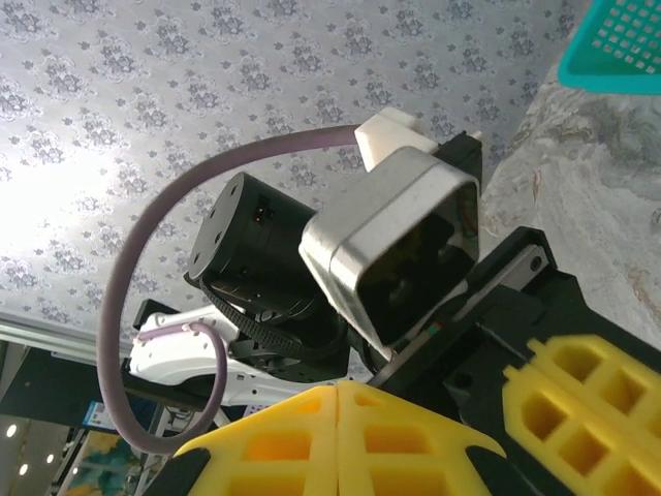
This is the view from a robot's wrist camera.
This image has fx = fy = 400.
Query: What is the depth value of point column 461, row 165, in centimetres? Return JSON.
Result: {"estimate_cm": 10.3}
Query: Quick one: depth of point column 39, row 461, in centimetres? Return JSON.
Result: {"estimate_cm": 236.2}
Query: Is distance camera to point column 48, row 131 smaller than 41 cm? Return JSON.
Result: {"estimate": false}
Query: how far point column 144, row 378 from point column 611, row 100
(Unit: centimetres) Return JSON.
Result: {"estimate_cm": 62.6}
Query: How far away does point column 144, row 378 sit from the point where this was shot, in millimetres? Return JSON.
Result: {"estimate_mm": 392}
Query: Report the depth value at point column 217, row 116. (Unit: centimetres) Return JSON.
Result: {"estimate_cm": 64.9}
